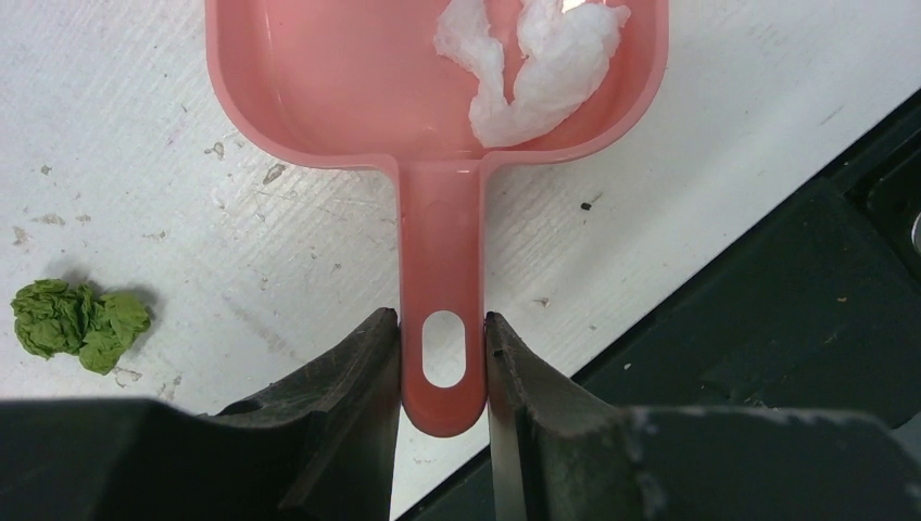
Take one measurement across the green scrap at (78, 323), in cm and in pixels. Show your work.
Actual span ≈ 3.0 cm
Edges: (72, 354), (86, 284)
Span in pixels = √((86 − 72)² + (354 − 284)²) = 71 px
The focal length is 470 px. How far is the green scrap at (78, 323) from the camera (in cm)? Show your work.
Distance = focal length × actual span / span in pixels = 470 × 3.0 / 71 = 19.9 cm
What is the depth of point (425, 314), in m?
0.136
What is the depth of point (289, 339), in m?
0.212
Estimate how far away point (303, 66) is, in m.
0.161
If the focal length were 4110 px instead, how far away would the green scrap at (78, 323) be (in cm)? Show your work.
Distance = focal length × actual span / span in pixels = 4110 × 3.0 / 71 = 173.7 cm
